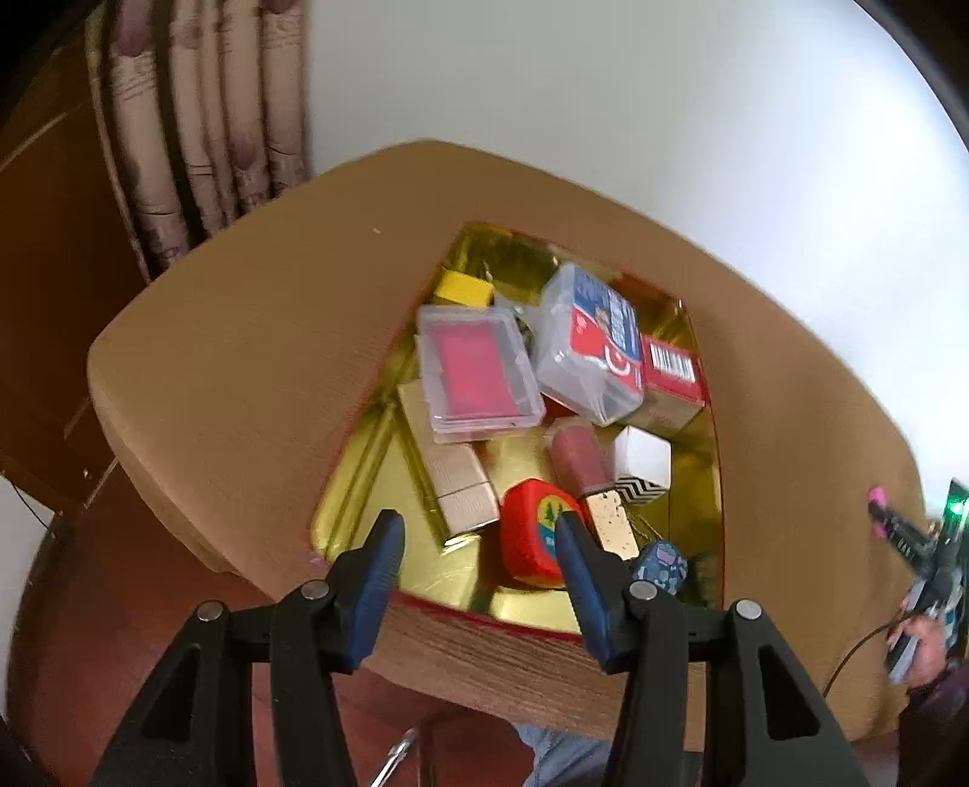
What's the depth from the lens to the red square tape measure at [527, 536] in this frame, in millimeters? 161
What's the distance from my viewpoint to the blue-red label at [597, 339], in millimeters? 208
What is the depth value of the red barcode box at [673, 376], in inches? 8.8
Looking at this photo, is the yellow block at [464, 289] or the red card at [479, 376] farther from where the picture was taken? yellow block
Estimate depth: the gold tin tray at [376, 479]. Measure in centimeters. 19.7
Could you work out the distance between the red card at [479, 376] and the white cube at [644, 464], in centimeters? 10.7
